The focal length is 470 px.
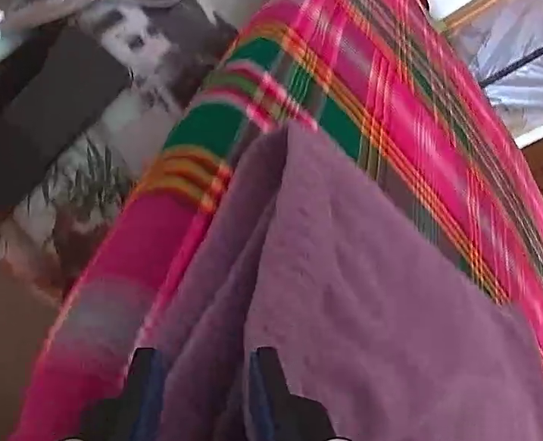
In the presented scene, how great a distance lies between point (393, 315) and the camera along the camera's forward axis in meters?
0.206

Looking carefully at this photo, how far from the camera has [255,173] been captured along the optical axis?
18.9 centimetres

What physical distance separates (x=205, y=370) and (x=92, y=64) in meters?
0.257

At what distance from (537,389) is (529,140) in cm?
197.2

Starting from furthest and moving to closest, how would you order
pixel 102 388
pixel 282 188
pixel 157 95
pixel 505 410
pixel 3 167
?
pixel 157 95 > pixel 505 410 > pixel 3 167 > pixel 282 188 > pixel 102 388

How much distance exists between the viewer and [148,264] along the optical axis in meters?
0.158

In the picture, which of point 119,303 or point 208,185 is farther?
point 208,185

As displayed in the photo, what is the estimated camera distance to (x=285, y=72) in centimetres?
26.3

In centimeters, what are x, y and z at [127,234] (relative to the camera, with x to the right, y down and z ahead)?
(-5.3, 0.5, 16.7)

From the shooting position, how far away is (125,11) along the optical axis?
1.187 feet

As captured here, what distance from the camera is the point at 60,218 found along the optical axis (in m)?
0.260

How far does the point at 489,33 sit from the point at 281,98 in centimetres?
179.8

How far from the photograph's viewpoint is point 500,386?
28.8 cm

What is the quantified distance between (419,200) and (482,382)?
137 millimetres

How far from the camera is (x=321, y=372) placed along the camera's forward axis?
0.526ft

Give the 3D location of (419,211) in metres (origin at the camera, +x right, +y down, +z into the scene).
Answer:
(0.107, -0.007, 0.324)

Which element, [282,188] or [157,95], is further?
[157,95]

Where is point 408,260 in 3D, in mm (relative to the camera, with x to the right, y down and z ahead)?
(69, 19, 227)

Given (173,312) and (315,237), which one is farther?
(315,237)

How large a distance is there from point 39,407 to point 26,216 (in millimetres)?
155

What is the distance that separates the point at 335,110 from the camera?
0.946 ft

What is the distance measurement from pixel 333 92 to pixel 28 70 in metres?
0.204

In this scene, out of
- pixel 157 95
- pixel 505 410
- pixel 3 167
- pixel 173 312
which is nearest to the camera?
pixel 173 312
